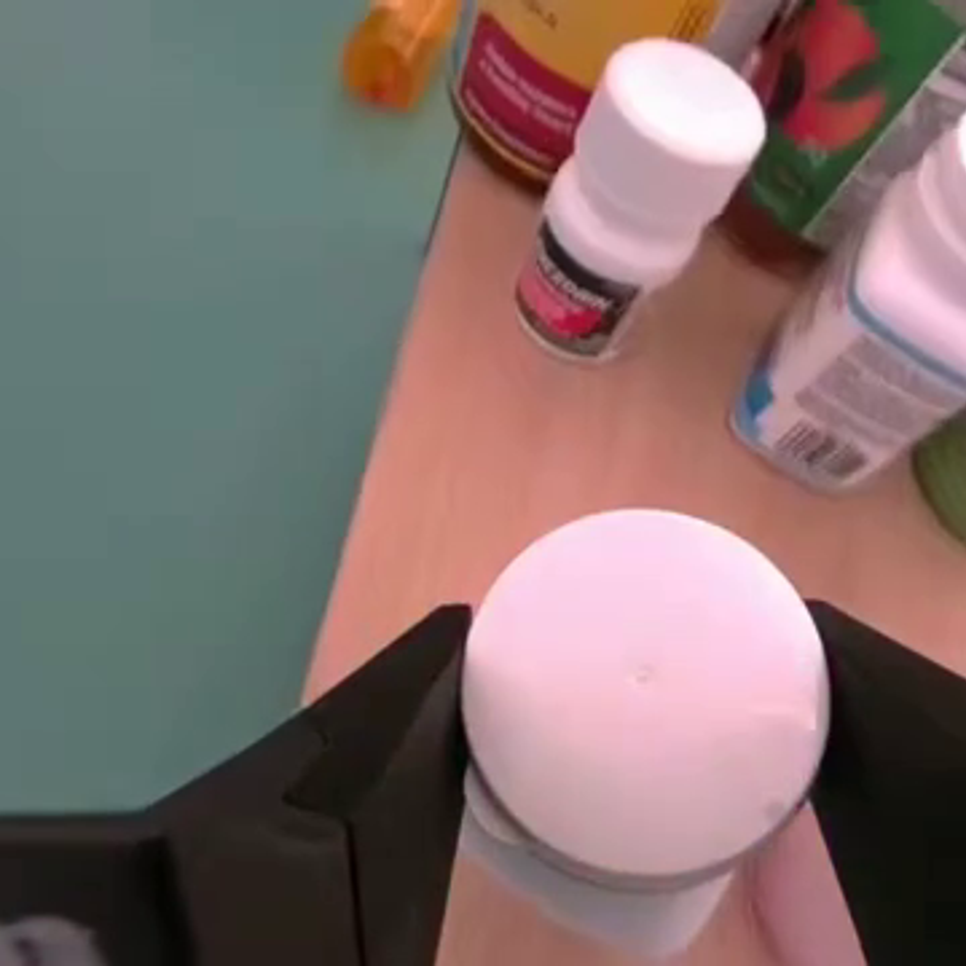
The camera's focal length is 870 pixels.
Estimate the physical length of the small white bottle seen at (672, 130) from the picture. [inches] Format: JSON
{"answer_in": 2.8}
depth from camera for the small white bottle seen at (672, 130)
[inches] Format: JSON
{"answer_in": 6.5}
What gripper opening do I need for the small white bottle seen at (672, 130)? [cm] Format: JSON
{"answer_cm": 3.3}
